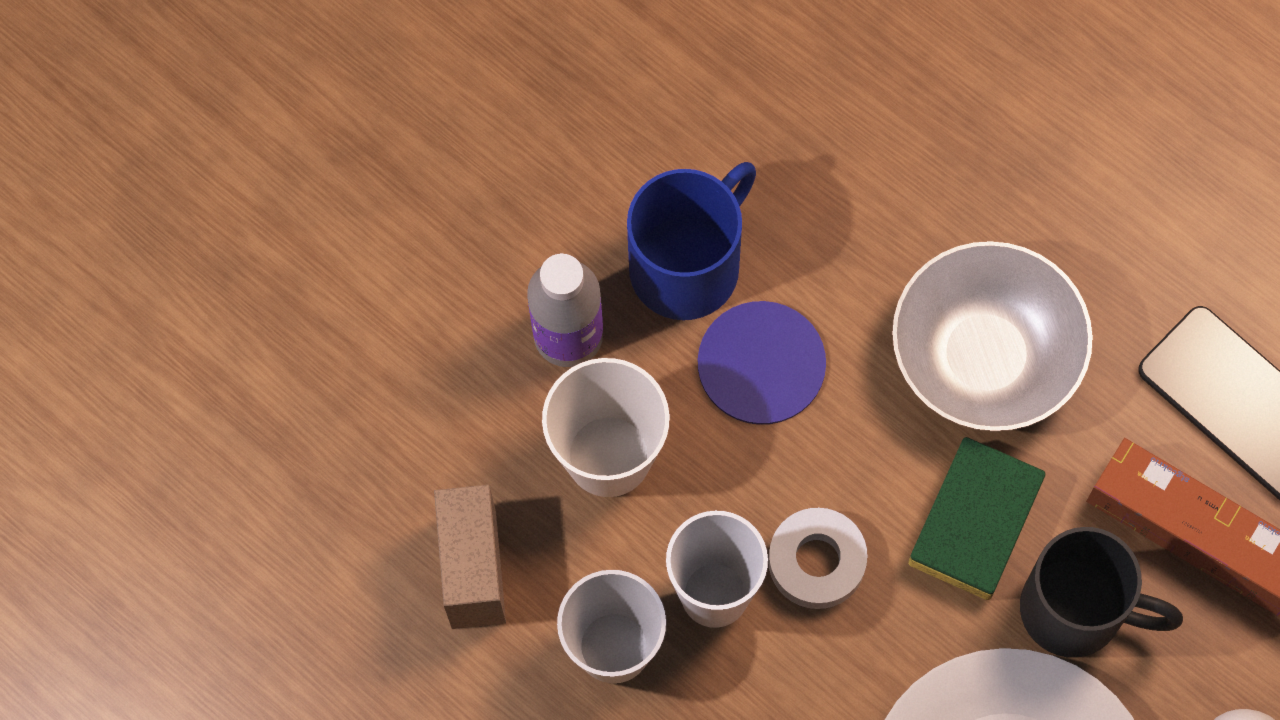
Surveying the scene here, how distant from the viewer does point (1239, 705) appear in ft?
6.435

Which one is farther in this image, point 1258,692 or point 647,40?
point 647,40

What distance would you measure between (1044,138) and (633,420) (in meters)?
0.384

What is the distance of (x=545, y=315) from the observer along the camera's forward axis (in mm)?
1954

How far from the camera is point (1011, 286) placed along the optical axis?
204.5 centimetres

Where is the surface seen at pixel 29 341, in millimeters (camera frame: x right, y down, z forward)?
(-453, -14, 2056)

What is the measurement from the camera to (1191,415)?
2.020 metres

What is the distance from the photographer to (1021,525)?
1978mm

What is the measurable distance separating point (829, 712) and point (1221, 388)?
0.375 metres

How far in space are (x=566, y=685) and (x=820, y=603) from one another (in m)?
0.190

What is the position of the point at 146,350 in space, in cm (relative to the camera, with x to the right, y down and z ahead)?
(-36.6, -0.7, 205.3)

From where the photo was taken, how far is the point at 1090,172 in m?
2.088

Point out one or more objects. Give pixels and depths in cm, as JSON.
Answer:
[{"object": "cup", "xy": [716, 566], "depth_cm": 199.3}]

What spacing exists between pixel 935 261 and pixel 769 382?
150 mm

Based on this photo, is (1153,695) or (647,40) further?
(647,40)

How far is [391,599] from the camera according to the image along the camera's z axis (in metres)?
1.992

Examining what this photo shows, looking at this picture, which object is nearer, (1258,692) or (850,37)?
(1258,692)

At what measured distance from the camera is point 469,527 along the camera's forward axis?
193.1 cm
